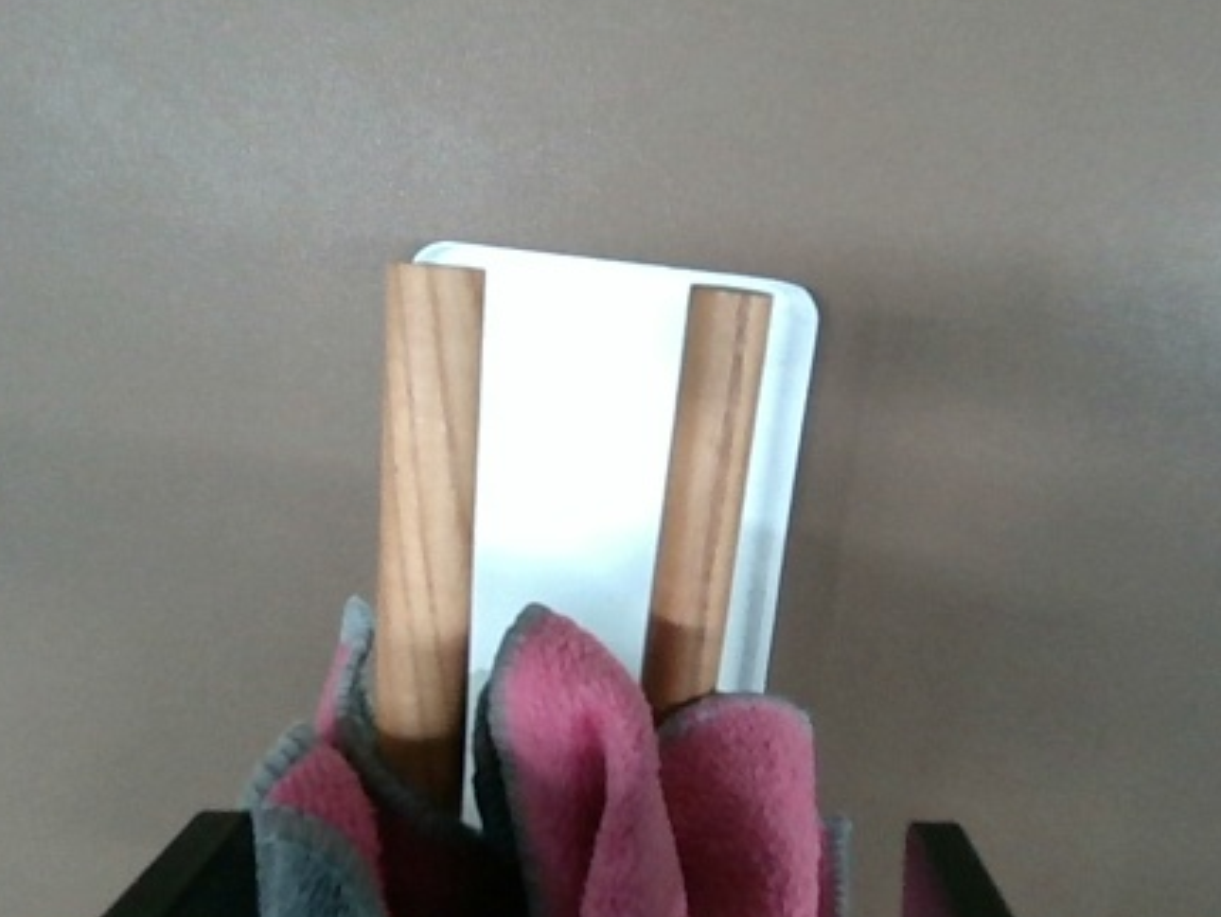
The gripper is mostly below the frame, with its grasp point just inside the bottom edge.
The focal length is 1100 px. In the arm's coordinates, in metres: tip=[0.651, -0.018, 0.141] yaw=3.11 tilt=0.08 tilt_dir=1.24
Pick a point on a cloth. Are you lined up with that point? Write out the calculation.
Cloth: pixel (583, 907)
Where the gripper would land: (581, 882)
Offset right in the picture ≈ 0.001 m
Offset up in the picture ≈ 0.002 m
Picture right, in the arm's axes = (cos(yaw), sin(yaw)) = (cos(3.11), sin(3.11)) = (-1.000, 0.032)
Picture up, in the arm's axes = (-sin(yaw), cos(yaw)) = (-0.032, -1.000)
Move = offset right · picture right + offset up · picture up = 0.001 · (-1.000, 0.032) + 0.002 · (-0.032, -1.000) = (-0.001, -0.002) m
Goal = tip + move = (0.651, -0.018) + (-0.001, -0.002) = (0.650, -0.020) m
Distance to move = √((-0.001)² + (-0.002)²) = 0.002 m
Lined up (within 0.02 m)? 0.002 < 0.02, so yes
